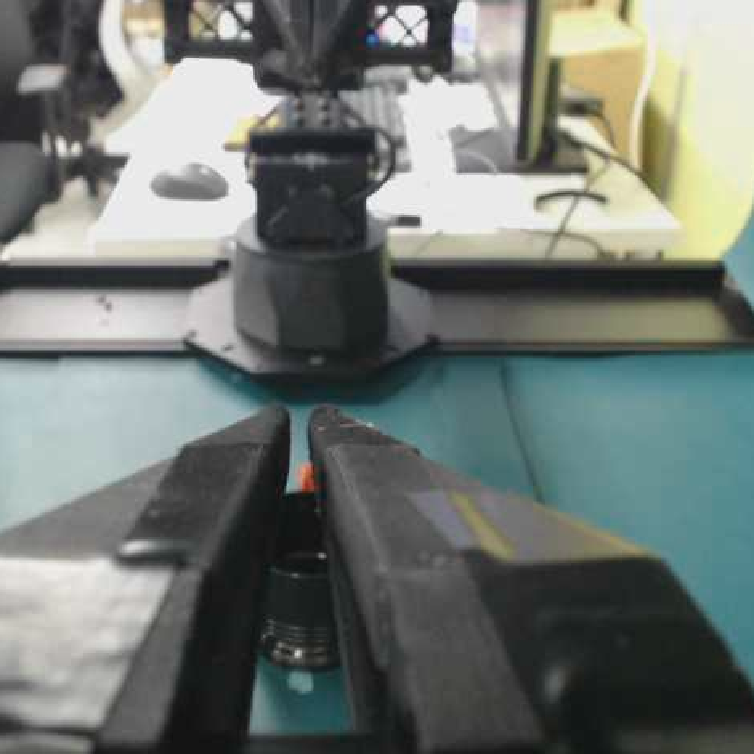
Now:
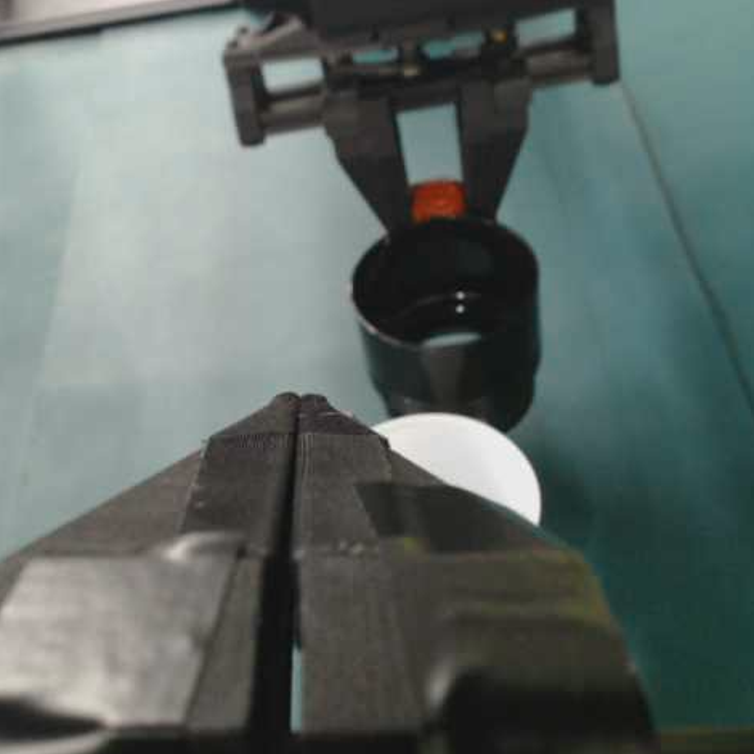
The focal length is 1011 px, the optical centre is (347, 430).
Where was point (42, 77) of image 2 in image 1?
out of view
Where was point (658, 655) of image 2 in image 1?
out of view
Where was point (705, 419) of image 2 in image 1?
out of view
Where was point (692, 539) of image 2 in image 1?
out of view
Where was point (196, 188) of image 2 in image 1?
hidden
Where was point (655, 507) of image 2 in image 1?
out of view
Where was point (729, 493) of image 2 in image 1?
out of view
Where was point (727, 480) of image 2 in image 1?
out of view
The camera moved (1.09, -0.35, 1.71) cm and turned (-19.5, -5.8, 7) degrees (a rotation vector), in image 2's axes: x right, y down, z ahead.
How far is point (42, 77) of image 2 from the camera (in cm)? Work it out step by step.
Match in image 1: out of view, so can't triangulate
Depth by eye ≈ 72.9 cm
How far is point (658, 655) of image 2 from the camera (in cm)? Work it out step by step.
Match in image 1: out of view, so can't triangulate
Depth by eye ≈ 36.9 cm
